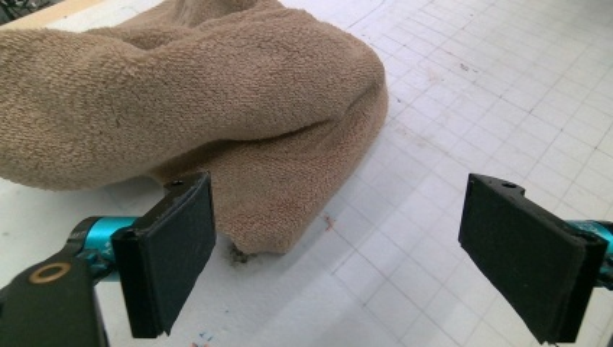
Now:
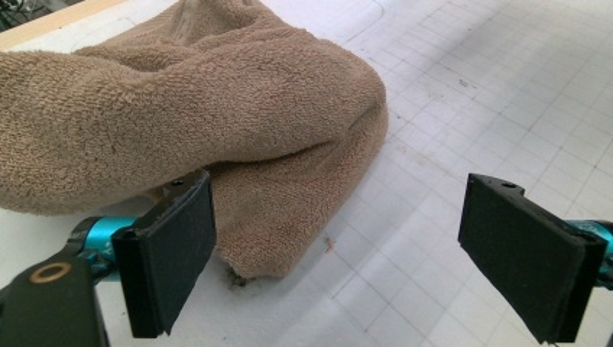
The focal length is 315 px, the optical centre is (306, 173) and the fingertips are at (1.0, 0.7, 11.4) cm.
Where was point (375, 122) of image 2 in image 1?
[375, 102]
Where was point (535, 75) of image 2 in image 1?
[537, 59]
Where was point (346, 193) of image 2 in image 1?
[345, 171]
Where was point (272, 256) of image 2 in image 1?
[273, 231]
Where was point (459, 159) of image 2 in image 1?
[458, 141]
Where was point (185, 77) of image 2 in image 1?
[186, 52]
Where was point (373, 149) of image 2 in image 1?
[373, 130]
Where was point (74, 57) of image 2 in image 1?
[79, 34]
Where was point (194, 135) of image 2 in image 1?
[195, 110]
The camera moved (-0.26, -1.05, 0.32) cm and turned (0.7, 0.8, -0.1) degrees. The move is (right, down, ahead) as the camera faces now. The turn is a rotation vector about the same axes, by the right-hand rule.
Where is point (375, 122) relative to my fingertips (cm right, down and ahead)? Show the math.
In image 1: (375, 102)
Lens distortion: small
Corrected for the turn = (375, 102) rotated by (-0.7, -0.8, 0.1) degrees = (370, 106)
Parallax in y = 106 - 122 = -16 px
Pixels from centre = 106 - 173 = -67 px
Depth = (focal length · move down - pixels from centre · move ahead) / parallax = (315 · (-1.05) - (-67) · 0.32) / (-16) = (-330.75 - (-21.44)) / (-16) = -309.31 / (-16) = 19.3 cm
Right of the camera = (x - centre x) · depth / focal length = (375 - 306) · 19.3 / 315 = 4.2 cm
Down from the camera = (y - centre y) · depth / focal length = (122 - 173) · 19.3 / 315 = -3.1 cm
From the fingertips = (right, down, depth) - fingertips = (4.2, -3.1, 19.3) - (1.0, 0.7, 11.4) = (3.2, -3.8, 7.9) cm
Between the fingers? no
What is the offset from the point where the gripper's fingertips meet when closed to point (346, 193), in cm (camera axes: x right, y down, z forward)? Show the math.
In image 1: (345, 171)
Lens distortion: small
Corrected for the turn = (345, 171) rotated by (-0.7, -0.8, 0.1) degrees = (341, 175)
Parallax in y = 175 - 193 = -18 px
Pixels from centre = 175 - 173 = 2 px
Depth = (focal length · move down - pixels from centre · move ahead) / parallax = (315 · (-1.05) - 2 · 0.32) / (-18) = (-330.75 - 0.64) / (-18) = -331.39 / (-18) = 18.4 cm
Right of the camera = (x - centre x) · depth / focal length = (346 - 306) · 18.4 / 315 = 2.3 cm
Down from the camera = (y - centre y) · depth / focal length = (193 - 173) · 18.4 / 315 = 1.2 cm
From the fingertips = (right, down, depth) - fingertips = (2.3, 1.2, 18.4) - (1.0, 0.7, 11.4) = (1.3, 0.5, 7.0) cm
Between the fingers? no
